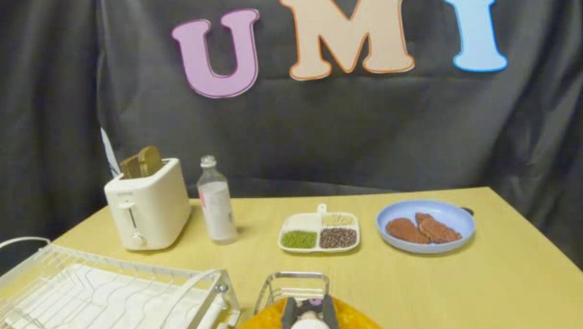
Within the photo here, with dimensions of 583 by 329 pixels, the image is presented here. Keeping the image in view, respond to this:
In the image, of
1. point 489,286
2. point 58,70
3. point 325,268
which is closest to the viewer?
point 489,286

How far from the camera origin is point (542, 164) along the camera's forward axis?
2.435ft

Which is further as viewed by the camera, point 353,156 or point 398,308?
point 353,156

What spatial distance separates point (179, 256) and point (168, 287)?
0.138 meters

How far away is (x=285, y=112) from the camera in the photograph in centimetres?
92.1

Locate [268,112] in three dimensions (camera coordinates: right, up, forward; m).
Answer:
(-0.070, 0.180, 0.930)

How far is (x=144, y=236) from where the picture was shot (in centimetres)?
58.9

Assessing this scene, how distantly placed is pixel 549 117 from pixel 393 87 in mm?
528

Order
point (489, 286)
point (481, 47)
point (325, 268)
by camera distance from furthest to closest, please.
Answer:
point (481, 47)
point (325, 268)
point (489, 286)

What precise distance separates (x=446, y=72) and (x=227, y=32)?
0.669 meters

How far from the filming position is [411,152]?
866 mm

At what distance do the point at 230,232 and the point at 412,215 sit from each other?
1.265 feet

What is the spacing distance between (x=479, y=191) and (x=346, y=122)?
434 mm

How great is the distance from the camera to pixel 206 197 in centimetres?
59.8

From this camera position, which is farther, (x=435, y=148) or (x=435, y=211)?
(x=435, y=148)

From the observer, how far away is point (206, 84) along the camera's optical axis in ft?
3.097

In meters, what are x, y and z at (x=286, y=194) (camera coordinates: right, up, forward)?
(-0.016, -0.109, 0.991)

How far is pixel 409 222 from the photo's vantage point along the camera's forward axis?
59.3 centimetres

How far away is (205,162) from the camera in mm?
602

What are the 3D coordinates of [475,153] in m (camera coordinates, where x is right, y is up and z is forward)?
(0.531, 0.043, 0.799)

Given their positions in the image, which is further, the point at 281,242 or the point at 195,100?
the point at 195,100

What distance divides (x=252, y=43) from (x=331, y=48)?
9.42 inches

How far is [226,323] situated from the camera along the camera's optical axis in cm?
38.8
